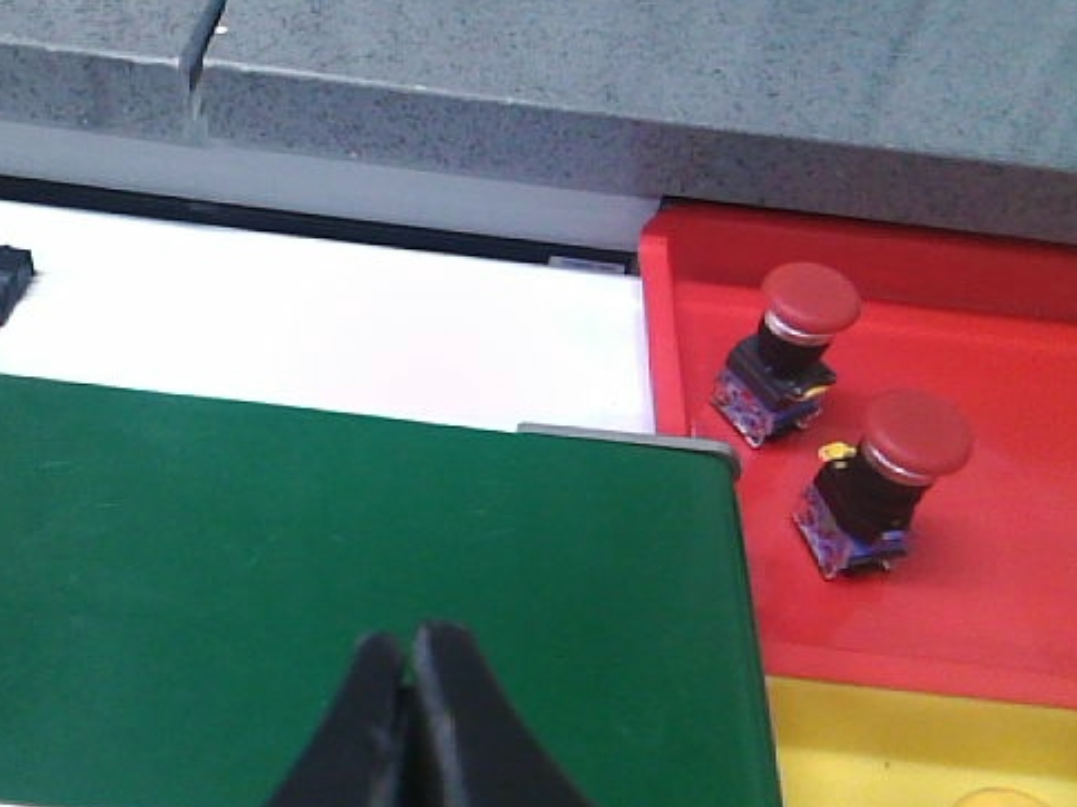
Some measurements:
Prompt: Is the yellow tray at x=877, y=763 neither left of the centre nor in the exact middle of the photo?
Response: yes

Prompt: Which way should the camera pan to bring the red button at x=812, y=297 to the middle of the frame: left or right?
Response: right

